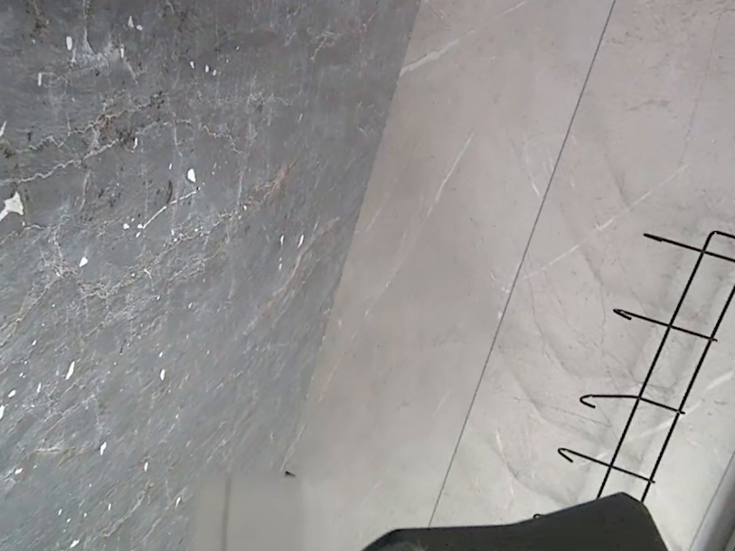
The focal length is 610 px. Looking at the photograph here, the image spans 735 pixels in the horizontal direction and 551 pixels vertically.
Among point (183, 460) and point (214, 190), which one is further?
point (183, 460)

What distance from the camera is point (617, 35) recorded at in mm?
663

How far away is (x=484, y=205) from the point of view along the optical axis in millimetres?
710

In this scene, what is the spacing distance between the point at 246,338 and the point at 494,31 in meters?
0.440

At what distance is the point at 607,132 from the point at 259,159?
0.448 meters

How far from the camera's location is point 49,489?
9.69 inches

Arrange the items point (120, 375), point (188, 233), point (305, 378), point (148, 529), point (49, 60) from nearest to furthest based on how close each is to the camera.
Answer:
point (49, 60) < point (120, 375) < point (188, 233) < point (148, 529) < point (305, 378)

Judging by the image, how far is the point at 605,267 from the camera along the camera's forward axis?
0.690m

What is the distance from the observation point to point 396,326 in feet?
2.448

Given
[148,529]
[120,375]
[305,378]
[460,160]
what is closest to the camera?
[120,375]

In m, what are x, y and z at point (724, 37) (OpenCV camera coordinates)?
(0.338, -0.214, 0.644)

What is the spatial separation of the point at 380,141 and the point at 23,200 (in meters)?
0.497

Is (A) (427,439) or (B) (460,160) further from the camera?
(A) (427,439)

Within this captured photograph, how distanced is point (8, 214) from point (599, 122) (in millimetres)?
622

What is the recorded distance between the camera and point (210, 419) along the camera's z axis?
1.369 ft

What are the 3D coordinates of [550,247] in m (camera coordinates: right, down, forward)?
(0.194, -0.028, 0.702)

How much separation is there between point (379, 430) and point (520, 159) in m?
0.344

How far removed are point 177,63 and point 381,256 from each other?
19.83 inches

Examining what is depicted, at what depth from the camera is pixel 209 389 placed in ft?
1.294

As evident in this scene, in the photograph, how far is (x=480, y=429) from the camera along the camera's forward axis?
2.427ft

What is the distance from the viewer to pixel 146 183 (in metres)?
0.250

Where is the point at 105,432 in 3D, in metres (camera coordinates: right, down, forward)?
(-0.128, 0.071, 0.279)

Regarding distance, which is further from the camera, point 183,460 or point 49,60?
point 183,460
